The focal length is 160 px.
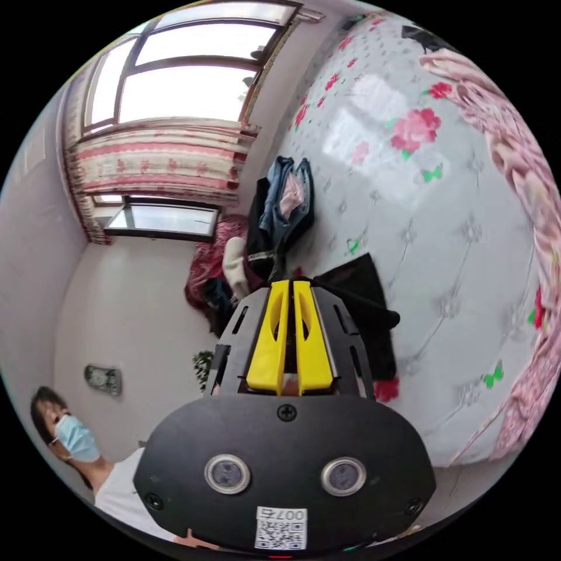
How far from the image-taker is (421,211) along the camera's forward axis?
215 mm

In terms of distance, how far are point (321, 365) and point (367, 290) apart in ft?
0.975

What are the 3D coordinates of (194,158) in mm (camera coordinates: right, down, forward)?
(-896, -1307, 1205)

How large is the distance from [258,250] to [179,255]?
73.99 inches

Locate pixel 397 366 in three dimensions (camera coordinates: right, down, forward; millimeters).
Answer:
(211, 144, 238)

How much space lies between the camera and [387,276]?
0.949ft

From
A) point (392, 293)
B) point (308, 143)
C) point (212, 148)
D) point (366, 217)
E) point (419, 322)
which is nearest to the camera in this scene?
point (419, 322)

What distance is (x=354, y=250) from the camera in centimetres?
38.3

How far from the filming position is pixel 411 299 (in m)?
0.236

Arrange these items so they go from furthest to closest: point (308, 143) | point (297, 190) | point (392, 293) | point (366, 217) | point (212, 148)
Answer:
point (212, 148) → point (308, 143) → point (297, 190) → point (366, 217) → point (392, 293)

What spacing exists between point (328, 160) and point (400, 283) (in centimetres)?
53.9

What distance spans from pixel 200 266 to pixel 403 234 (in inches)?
72.24

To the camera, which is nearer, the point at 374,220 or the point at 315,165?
the point at 374,220

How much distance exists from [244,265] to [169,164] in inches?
61.62

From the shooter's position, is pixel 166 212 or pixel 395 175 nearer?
pixel 395 175

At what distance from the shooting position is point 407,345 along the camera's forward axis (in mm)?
230

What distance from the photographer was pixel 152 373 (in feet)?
4.307

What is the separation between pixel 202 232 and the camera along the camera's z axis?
179.2 centimetres

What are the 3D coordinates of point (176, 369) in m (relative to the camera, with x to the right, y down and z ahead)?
(-1.176, 0.906, 1.463)

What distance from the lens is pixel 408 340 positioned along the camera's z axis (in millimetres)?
230

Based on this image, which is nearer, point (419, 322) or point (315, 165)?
point (419, 322)

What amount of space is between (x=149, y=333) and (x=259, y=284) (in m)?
1.658

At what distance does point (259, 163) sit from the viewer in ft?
4.540
